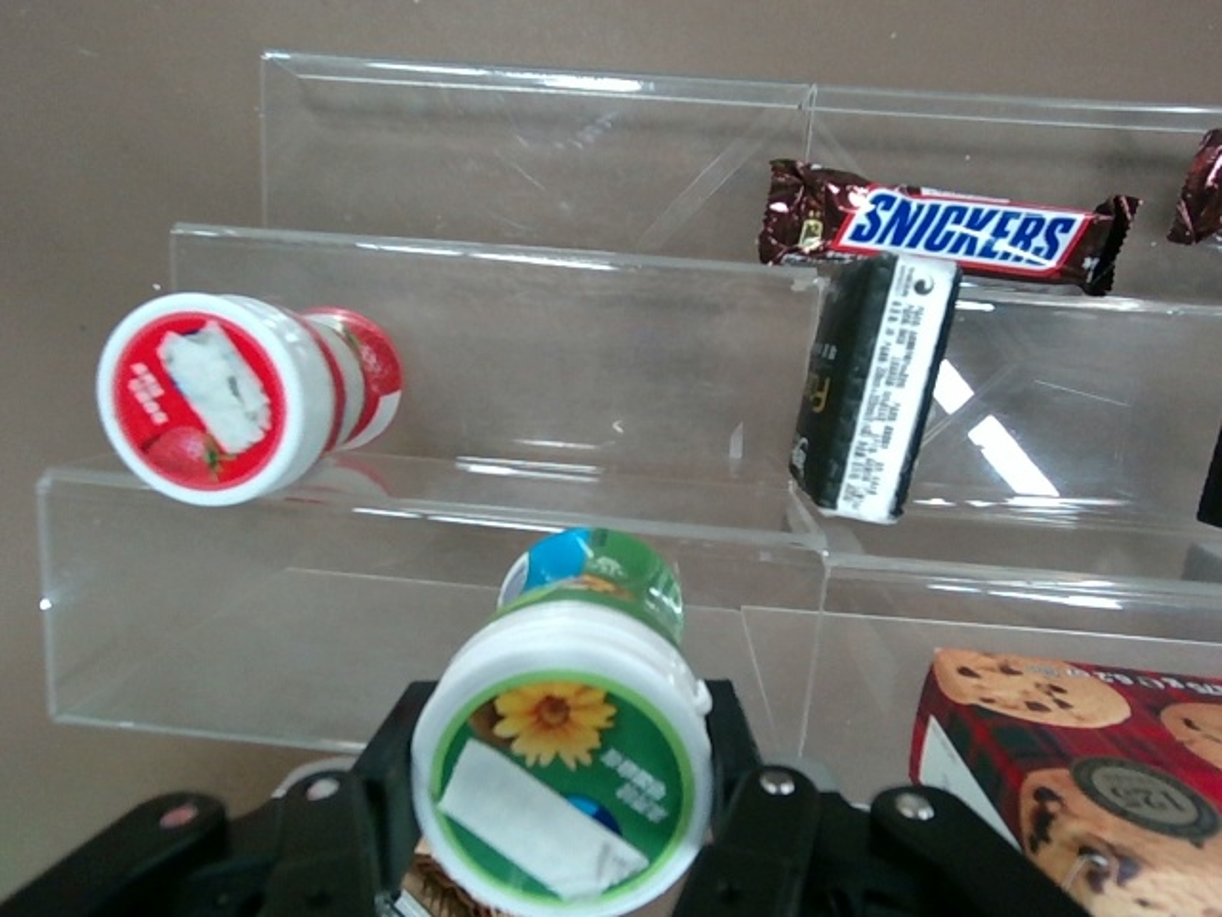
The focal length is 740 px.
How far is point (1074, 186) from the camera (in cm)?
32.6
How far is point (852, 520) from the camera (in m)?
0.23
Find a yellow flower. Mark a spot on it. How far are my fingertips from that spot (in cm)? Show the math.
Where the fingertips would meet: at (573, 712), depth ≈ 15.5 cm
Yellow flower: at (554, 723), depth ≈ 12.5 cm
Ahead = object depth - fingertip depth = 12.5 - 15.5 = -3.0 cm
Right of the fingertips ≈ -0.1 cm
Down from the fingertips ≈ -0.9 cm
Distance = √(ahead² + right² + down²) = √((-3.0)² + (-0.1)² + (-0.9)²) = 3.1 cm
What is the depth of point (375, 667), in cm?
22.1
